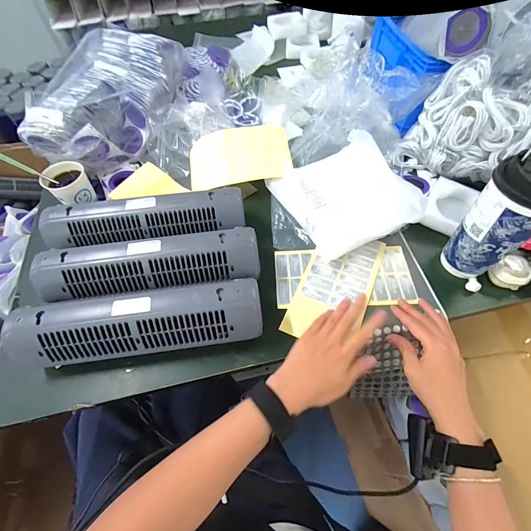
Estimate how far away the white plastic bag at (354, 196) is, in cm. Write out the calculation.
Opposite edges: (316, 249), (420, 190)
Physical span: about 21.1 cm
Apparent span = sqrt((420 - 316)^2 + (249 - 190)^2) = 120 px
Focal length: about 290 px
Distance = focal length * physical span / apparent span = 290 * 21.1 / 120 = 51.0 cm
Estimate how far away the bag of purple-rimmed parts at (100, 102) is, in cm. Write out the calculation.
Opposite edges: (130, 31), (52, 163)
Physical span: about 31.5 cm
Apparent span = sqrt((130 - 52)^2 + (163 - 31)^2) = 153 px
Distance = focal length * physical span / apparent span = 290 * 31.5 / 153 = 59.7 cm
